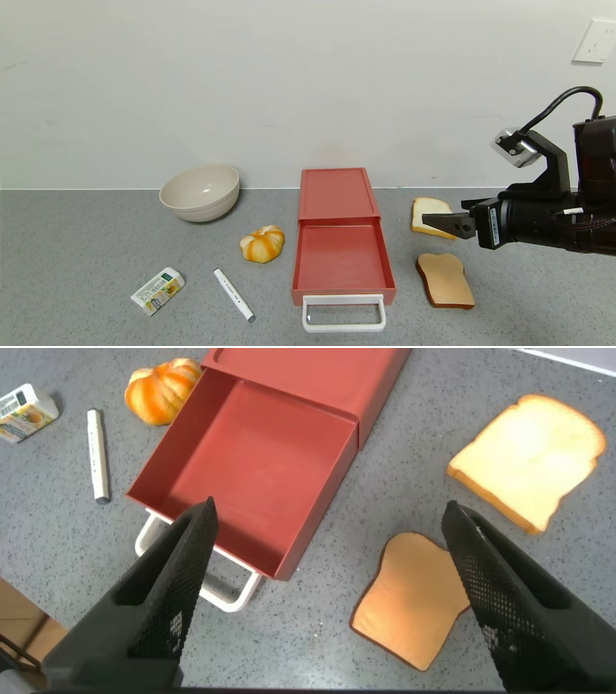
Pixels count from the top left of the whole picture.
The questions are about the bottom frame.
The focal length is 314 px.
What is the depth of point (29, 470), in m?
0.45
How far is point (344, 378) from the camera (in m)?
0.32
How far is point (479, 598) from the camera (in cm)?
9.9
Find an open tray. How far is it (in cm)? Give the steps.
Pixel: (248, 461)
Edges: (183, 407), (337, 491)
Size in pixels = √((337 − 183)² + (491 − 407)²) = 175 px
Real size ≈ 20.5 cm
Distance = focal length × real size ÷ size in pixels = 314 × 20.5 ÷ 175 = 36.8 cm
